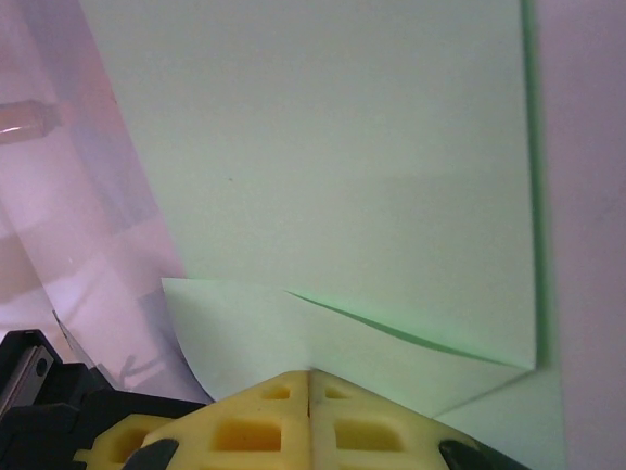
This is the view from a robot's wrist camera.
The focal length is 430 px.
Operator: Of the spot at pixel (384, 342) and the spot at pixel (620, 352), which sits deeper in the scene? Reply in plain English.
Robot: Between the spot at pixel (384, 342) and the spot at pixel (620, 352), the object deeper in the scene is the spot at pixel (384, 342).
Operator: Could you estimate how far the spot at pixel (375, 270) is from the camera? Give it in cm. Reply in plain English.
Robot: The depth of the spot at pixel (375, 270) is 6.5 cm.
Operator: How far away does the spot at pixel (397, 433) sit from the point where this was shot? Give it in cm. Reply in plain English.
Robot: The camera is separated from the spot at pixel (397, 433) by 7.0 cm.
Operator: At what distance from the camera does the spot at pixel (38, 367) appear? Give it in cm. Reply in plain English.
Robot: The spot at pixel (38, 367) has a depth from the camera of 14.6 cm.
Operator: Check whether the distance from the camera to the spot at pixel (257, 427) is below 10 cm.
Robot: yep
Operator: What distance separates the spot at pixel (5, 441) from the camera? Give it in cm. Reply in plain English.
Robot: The spot at pixel (5, 441) has a depth from the camera of 11.3 cm.
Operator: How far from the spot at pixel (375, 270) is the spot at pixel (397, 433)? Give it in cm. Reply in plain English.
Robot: distance from the spot at pixel (397, 433) to the spot at pixel (375, 270) is roughly 2.8 cm
